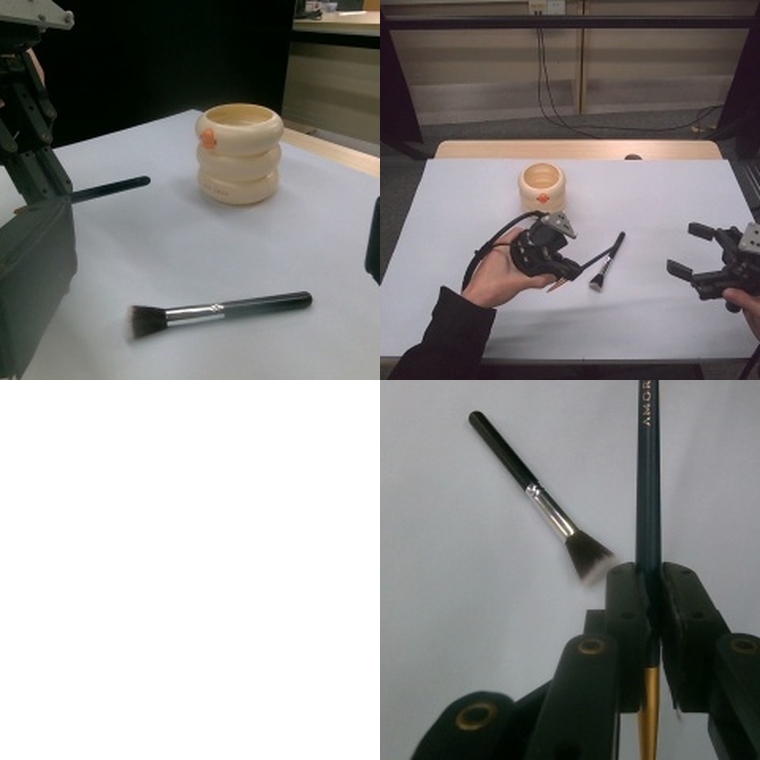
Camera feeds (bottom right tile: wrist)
How do the surface at <386, 639> and the surface at <380, 487> compare, which is closer to the camera? Tell me briefly.
The surface at <386, 639>, it seems.
How do the surface at <753, 480> and the surface at <487, 634> compare, which is closer to the camera? Tell me briefly.
The surface at <487, 634>, it seems.
What is the depth value of the surface at <407, 534> (mm)? Tell me briefly.
Approximately 228 mm.
